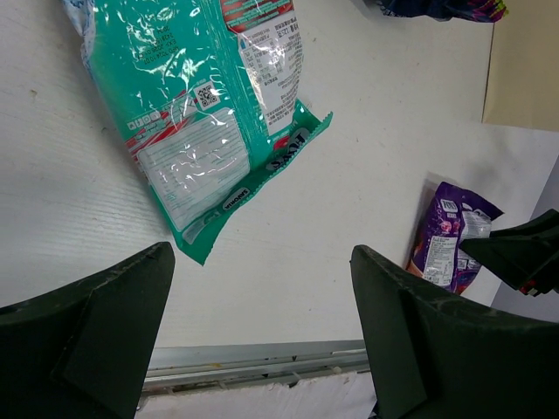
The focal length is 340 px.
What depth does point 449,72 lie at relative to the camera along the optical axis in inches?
13.96

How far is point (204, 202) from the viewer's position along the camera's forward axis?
0.207 meters

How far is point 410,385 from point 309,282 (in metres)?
0.239

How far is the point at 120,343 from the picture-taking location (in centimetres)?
10.1

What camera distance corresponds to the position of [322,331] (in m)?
0.361

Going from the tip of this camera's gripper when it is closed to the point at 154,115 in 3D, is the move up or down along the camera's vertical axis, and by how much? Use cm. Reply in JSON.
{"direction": "up", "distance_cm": 6.5}

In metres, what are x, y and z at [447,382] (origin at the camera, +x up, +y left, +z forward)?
(-0.033, -0.034, 0.067)

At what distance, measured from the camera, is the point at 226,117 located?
192 mm

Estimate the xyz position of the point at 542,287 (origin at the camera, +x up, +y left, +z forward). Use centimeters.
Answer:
(-8.7, -31.6, 39.6)

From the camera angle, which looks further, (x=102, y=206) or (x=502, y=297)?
(x=502, y=297)

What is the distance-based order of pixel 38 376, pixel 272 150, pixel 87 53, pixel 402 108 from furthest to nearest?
pixel 402 108, pixel 272 150, pixel 87 53, pixel 38 376

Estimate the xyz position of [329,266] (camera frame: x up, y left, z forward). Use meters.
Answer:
(-0.052, -0.055, 0.333)

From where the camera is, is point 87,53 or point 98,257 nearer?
point 87,53

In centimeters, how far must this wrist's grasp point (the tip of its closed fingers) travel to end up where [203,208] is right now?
7.3

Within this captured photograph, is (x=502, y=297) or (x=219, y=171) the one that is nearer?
(x=219, y=171)

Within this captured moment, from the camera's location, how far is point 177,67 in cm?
16.8

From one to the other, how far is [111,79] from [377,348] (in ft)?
0.512

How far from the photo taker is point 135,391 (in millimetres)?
113

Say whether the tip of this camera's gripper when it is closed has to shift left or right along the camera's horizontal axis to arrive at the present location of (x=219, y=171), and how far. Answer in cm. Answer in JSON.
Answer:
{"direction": "left", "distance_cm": 2.6}

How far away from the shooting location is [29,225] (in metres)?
0.173

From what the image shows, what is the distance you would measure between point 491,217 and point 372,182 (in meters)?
0.230

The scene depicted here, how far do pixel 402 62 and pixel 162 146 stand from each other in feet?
0.782

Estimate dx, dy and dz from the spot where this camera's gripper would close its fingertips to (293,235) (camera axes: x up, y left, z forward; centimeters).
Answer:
(-0.2, -2.2, 14.0)

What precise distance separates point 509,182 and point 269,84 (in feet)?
1.702

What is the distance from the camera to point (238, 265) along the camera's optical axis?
0.869ft

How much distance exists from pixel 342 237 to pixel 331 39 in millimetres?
174

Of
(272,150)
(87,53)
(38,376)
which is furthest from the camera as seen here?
(272,150)
